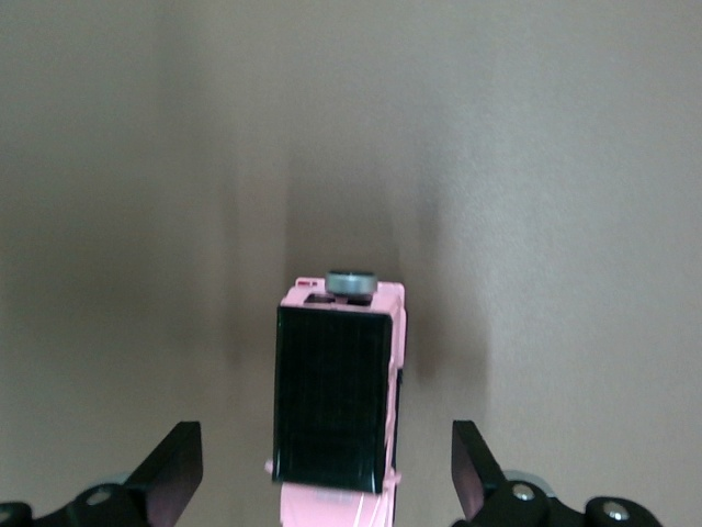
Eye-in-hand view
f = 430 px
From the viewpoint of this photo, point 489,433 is 193 mm away.
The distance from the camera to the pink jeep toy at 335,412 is 142 mm.
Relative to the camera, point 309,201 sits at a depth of 193 mm.
